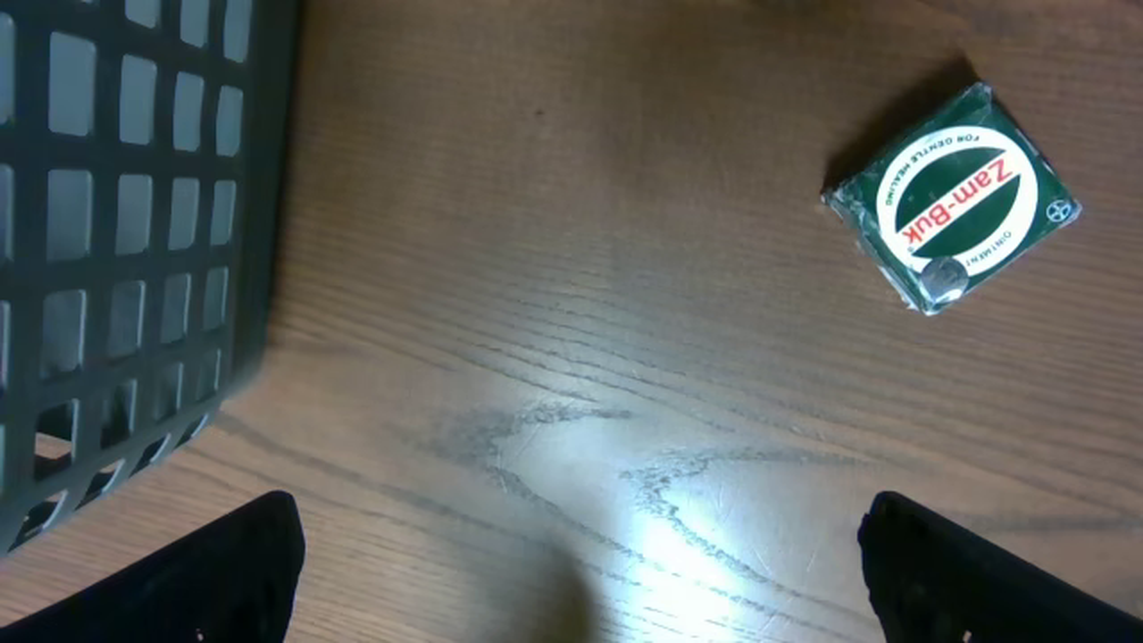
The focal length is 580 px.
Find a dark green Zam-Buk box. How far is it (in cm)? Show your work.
Pixel: (958, 199)
Endpoints: (904, 137), (1000, 269)
Size in the image = sqrt((1000 - 904)**2 + (269 - 137)**2) = 163 px
Actual size ~ 6.2 cm
Depth = focal length * actual size / size in the image = 580 * 6.2 / 163 = 22.1 cm
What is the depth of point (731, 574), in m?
0.283
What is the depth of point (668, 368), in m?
0.271
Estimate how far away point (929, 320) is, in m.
0.249
